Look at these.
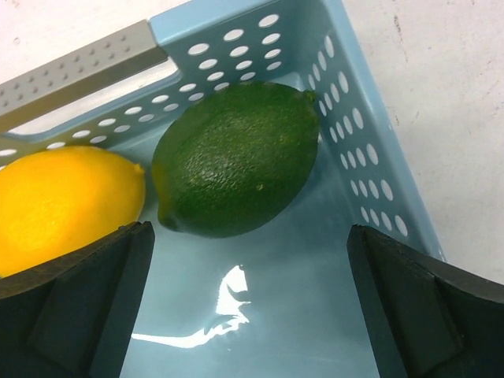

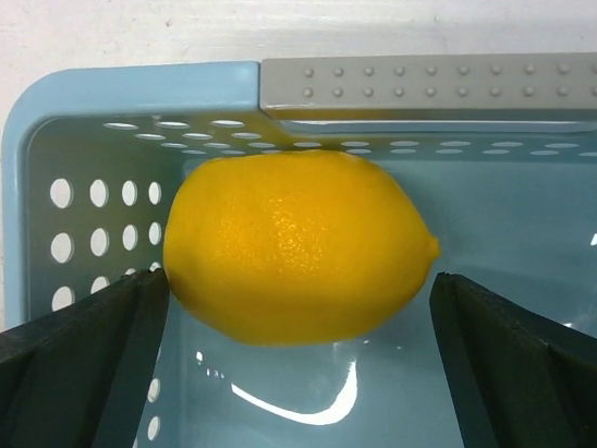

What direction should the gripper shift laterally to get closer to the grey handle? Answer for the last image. Right
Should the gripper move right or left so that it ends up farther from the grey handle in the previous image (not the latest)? Right
